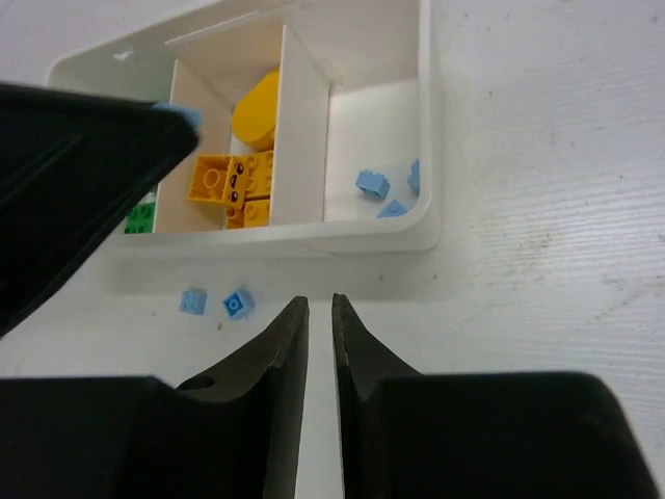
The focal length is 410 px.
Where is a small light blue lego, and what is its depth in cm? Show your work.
Position in the image: (370, 182)
Edges: (357, 176), (387, 191)
Size in the image = √((387 − 357)² + (191 − 176)²) = 34 px
Physical size ≈ 2.1 cm
Distance from the camera = focal length × physical size / size in the image = 410 × 2.1 / 34 = 25.3 cm
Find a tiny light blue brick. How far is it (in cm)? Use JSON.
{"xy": [192, 304], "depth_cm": 30.9}
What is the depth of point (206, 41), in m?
0.255
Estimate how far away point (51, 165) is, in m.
0.110
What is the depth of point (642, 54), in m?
0.217
